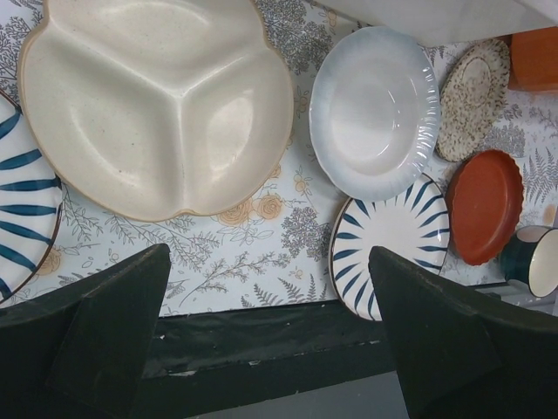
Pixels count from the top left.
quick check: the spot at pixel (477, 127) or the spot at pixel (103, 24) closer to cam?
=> The spot at pixel (103, 24)
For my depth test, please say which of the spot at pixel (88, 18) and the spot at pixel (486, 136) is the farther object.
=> The spot at pixel (486, 136)
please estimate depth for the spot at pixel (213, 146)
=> Approx. 0.311 m
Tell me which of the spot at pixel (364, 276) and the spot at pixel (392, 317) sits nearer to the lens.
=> The spot at pixel (392, 317)
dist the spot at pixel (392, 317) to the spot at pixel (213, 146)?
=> Approx. 0.234 m
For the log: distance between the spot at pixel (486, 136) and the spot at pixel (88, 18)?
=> Approx. 0.523 m
